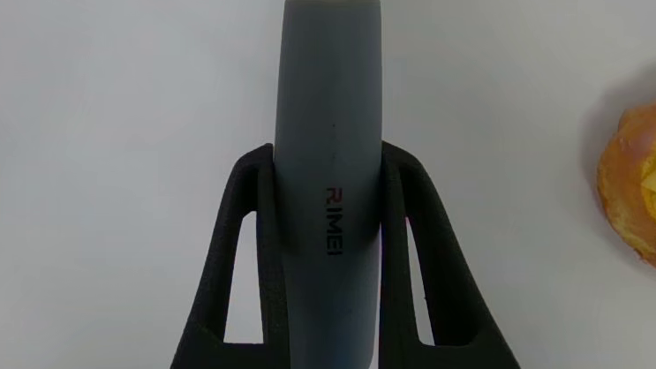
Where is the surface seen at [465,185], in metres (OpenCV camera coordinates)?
(0.070, 0.001, 0.302)

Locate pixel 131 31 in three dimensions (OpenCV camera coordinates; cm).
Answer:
(-12.0, -9.4, 33.9)

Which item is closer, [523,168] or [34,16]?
[523,168]

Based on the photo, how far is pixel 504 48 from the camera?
12.09 inches

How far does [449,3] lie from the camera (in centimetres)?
31.7

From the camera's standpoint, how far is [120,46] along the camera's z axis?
340mm

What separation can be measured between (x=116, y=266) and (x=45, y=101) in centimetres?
12.0

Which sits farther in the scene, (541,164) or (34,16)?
(34,16)

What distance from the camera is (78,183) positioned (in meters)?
0.339

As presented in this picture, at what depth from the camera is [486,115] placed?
0.305 metres

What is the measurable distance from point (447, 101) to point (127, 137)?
185 millimetres

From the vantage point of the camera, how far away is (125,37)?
340mm

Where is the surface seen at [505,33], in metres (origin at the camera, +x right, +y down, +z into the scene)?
(0.091, -0.079, 0.308)

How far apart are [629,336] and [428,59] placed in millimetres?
166

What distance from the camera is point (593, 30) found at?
0.297 m

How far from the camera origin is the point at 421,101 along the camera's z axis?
0.313m

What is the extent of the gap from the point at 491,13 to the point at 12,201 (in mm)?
309

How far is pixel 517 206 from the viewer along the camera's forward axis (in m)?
0.295

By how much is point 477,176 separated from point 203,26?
17.4 centimetres

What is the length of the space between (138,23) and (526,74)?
8.79 inches
